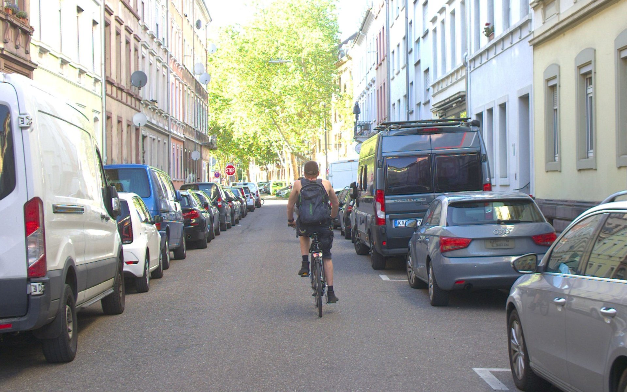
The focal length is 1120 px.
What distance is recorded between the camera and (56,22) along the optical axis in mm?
29898

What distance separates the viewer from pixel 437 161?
18.9 meters

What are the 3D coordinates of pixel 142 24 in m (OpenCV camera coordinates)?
(-6.99, -6.89, 46.32)

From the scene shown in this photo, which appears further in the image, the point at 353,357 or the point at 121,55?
the point at 121,55

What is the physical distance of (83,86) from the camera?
3350 cm

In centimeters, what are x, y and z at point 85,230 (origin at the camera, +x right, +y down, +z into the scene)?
(-213, 36, 1054)

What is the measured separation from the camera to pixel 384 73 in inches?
2744

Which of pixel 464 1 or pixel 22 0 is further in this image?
pixel 464 1

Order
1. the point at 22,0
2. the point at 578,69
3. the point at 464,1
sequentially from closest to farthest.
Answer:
1. the point at 578,69
2. the point at 22,0
3. the point at 464,1

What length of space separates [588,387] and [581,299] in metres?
0.51

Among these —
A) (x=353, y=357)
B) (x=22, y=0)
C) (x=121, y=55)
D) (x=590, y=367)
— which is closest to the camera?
(x=590, y=367)

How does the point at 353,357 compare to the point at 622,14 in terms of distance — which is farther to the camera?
the point at 622,14

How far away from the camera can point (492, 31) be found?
31471 millimetres

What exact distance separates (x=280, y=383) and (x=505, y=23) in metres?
22.6

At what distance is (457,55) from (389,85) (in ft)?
95.2

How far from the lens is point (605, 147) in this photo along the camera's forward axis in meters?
19.9

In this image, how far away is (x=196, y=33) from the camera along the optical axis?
233 feet

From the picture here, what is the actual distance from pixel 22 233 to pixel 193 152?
59835 millimetres

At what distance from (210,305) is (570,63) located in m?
11.3

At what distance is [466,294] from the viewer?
1410 centimetres

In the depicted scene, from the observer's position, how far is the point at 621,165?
1905 cm

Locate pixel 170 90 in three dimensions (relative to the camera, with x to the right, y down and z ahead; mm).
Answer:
(-7082, -5060, 56314)

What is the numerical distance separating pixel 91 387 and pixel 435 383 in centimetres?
267
